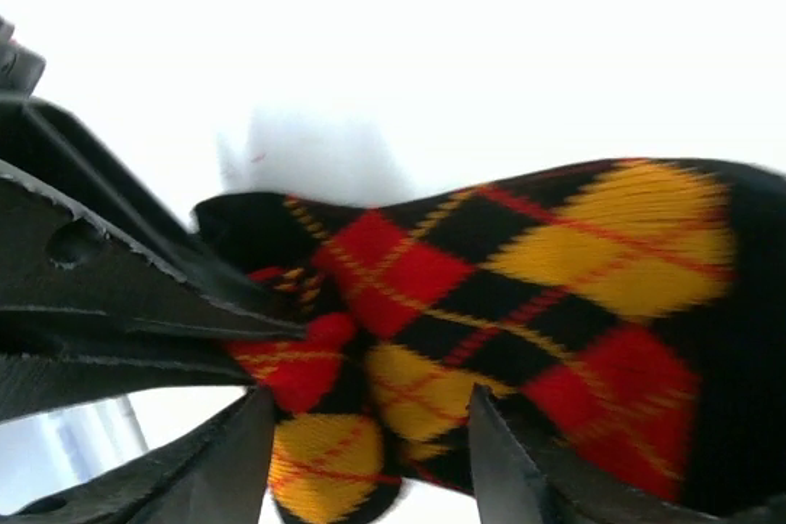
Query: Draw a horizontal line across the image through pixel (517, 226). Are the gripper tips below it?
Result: yes
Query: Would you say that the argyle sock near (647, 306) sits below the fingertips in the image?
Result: no
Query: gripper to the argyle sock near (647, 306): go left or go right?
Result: right
